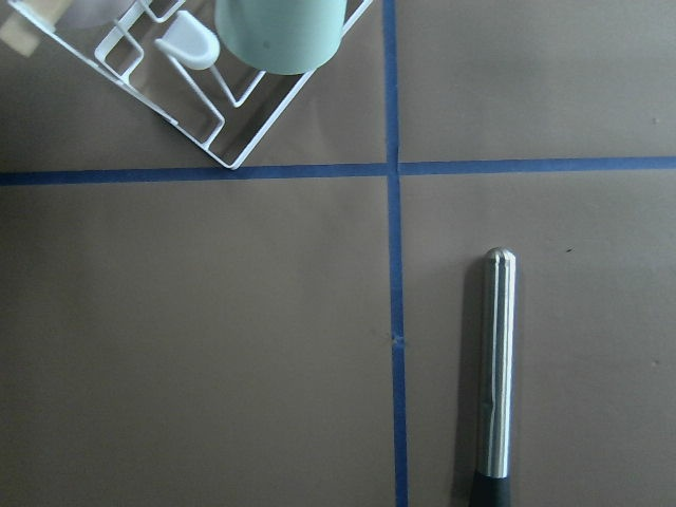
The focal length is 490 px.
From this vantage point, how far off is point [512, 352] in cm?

36.7cm

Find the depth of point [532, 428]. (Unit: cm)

37.9cm

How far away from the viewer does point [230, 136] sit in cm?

36.5cm

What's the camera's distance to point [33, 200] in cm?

37.0cm

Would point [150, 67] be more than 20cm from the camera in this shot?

yes

